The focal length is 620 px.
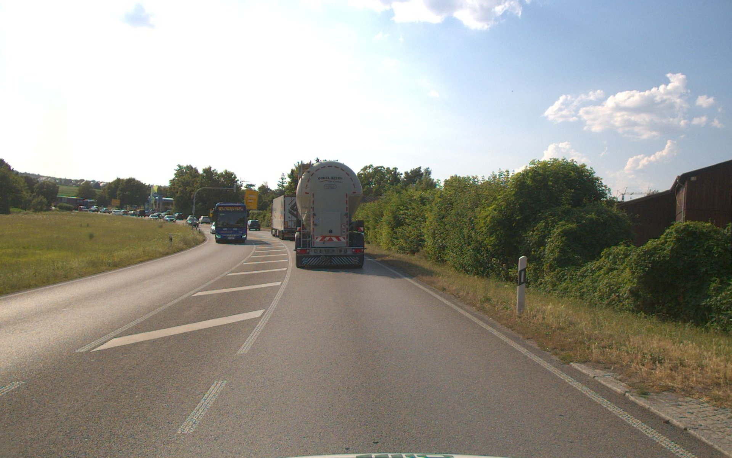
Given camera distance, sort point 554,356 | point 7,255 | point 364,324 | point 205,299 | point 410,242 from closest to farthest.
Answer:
point 554,356 < point 364,324 < point 205,299 < point 7,255 < point 410,242

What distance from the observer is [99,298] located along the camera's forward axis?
1287 cm

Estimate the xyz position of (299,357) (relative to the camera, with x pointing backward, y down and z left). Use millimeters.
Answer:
(-7268, 1490, 862)

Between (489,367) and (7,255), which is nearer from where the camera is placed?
(489,367)

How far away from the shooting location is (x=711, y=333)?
29.5 ft

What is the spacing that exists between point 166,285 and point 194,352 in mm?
9082

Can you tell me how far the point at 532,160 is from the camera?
18.0 meters

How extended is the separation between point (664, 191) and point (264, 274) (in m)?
37.4

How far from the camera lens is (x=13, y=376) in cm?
624

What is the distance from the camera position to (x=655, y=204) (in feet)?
154

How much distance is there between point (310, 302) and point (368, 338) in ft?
13.0

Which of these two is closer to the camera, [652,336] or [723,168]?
[652,336]

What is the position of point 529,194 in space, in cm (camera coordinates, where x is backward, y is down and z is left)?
(-1735, -83, -445)

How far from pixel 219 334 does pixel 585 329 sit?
16.9 feet

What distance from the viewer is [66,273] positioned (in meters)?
18.1

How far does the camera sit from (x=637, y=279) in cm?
1135

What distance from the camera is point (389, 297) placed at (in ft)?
44.2

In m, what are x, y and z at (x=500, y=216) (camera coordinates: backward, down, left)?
(-17.64, -0.25, -3.68)

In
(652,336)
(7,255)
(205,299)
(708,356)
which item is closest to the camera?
(708,356)

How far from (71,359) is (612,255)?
1140 cm

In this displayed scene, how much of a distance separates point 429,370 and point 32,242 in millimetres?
38060

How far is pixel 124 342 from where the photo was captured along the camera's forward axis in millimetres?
8069

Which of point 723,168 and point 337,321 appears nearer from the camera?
point 337,321
